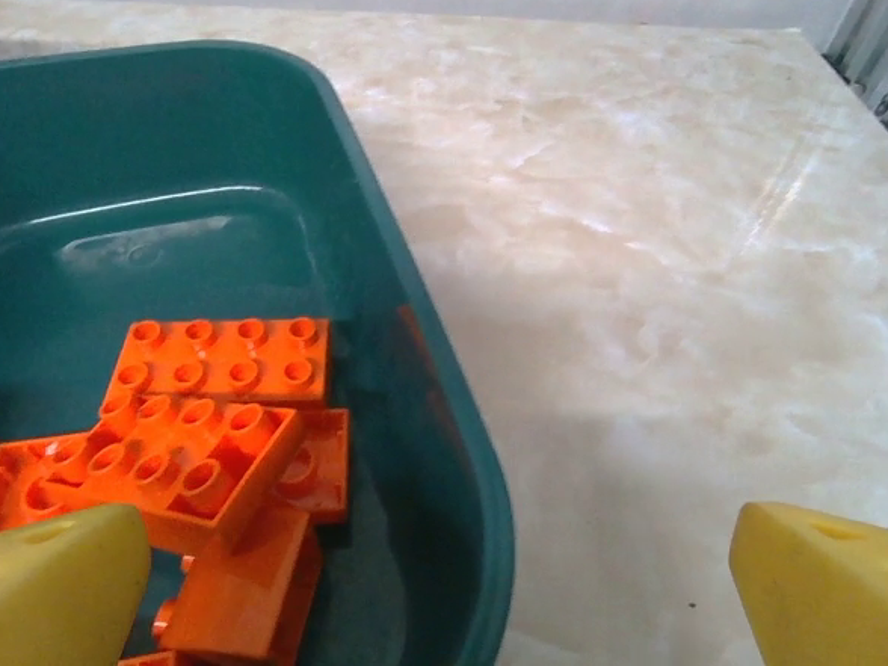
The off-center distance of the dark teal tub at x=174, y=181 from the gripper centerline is 11 centimeters left.
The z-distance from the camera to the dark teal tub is 25 centimeters.
